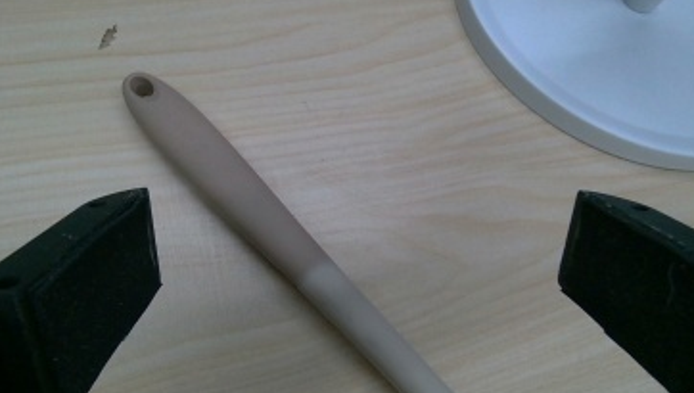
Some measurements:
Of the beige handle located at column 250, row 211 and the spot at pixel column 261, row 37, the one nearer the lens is the beige handle located at column 250, row 211.
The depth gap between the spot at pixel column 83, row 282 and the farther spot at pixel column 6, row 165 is 99 millimeters.
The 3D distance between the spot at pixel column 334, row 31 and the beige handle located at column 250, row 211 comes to 118 millimeters.
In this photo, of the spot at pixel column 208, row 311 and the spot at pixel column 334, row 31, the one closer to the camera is the spot at pixel column 208, row 311.
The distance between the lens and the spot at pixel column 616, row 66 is 225 millimeters.
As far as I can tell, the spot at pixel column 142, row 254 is 85 millimeters from the camera.
